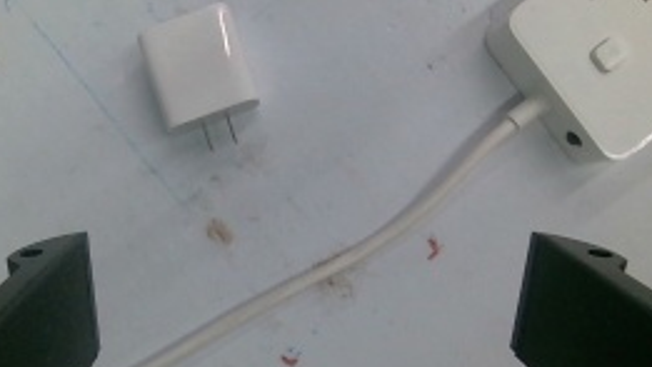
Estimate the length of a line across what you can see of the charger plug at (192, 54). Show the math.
True span ≈ 5.3 cm
Edges: (179, 15), (216, 122)
Apparent span = √((216 − 179)² + (122 − 15)²) = 113 px
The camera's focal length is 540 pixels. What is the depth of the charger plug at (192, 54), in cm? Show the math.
Depth = focal length × true span / apparent span = 540 × 5.3 / 113 = 25.3 cm
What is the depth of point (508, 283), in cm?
28.8
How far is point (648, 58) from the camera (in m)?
0.243
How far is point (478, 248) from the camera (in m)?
0.287
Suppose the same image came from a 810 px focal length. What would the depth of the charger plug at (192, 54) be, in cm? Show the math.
Depth = focal length × true span / apparent span = 810 × 5.3 / 113 = 38.0 cm
